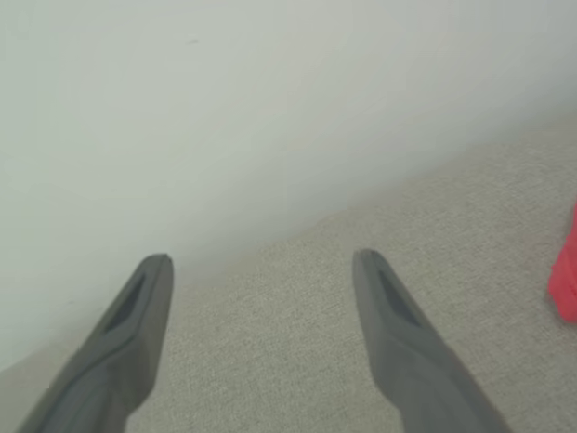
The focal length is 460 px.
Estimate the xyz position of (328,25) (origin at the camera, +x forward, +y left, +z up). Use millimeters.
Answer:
(484, -42, 200)

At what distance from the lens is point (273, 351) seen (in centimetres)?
31.6

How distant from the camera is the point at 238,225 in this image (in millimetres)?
578

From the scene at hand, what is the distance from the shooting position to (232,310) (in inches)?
14.47

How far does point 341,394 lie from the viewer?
0.271 m

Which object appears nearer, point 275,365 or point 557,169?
point 275,365

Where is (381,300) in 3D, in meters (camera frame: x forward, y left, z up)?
(0.088, -0.018, -0.016)

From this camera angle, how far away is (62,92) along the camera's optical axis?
0.452 m

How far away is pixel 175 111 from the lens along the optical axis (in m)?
0.489

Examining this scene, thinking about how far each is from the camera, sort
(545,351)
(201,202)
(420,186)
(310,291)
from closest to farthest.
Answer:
(545,351), (310,291), (420,186), (201,202)

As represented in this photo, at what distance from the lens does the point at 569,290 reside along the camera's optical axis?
0.252m

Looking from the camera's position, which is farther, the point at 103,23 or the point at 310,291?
the point at 103,23

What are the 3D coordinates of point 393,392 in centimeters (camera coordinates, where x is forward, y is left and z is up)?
(8.0, -1.9, -3.1)

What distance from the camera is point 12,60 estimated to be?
42.8 cm

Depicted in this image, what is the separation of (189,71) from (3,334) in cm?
41.8

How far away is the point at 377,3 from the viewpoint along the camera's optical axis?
48.5cm

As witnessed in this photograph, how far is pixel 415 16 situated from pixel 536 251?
12.23 inches

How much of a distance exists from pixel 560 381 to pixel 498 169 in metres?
0.215

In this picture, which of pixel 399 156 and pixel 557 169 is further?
pixel 399 156

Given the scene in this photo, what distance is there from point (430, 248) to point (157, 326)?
0.940 feet

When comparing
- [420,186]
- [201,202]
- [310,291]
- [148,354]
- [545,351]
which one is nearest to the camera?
[148,354]

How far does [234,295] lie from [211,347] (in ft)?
0.179

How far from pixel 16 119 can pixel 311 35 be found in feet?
1.026
